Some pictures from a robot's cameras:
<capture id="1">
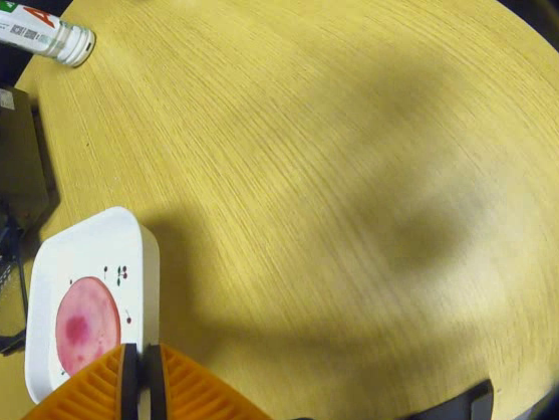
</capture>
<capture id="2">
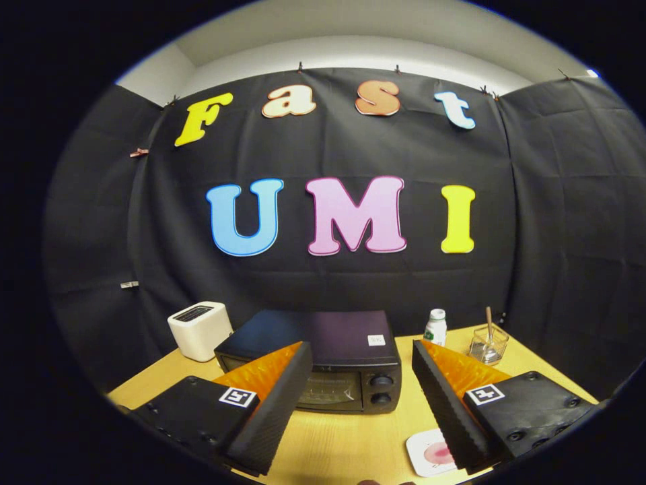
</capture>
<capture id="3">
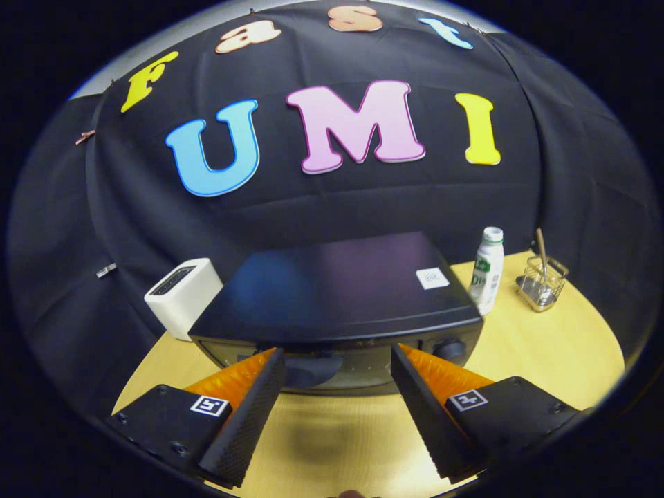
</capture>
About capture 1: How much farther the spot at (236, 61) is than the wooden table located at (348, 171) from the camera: 0.031 meters.
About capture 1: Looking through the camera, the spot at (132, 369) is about 0.107 meters away.
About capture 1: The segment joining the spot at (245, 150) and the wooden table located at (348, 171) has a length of 0.074 meters.
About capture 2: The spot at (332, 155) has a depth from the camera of 0.795 meters.
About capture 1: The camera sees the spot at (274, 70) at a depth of 0.219 meters.
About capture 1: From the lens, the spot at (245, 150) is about 0.226 meters away.
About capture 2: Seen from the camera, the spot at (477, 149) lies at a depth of 0.771 meters.
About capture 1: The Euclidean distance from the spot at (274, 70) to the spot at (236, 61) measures 0.035 meters.
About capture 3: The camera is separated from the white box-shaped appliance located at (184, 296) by 0.419 meters.
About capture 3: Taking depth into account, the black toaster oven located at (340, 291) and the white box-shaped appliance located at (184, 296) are 0.387 meters apart.
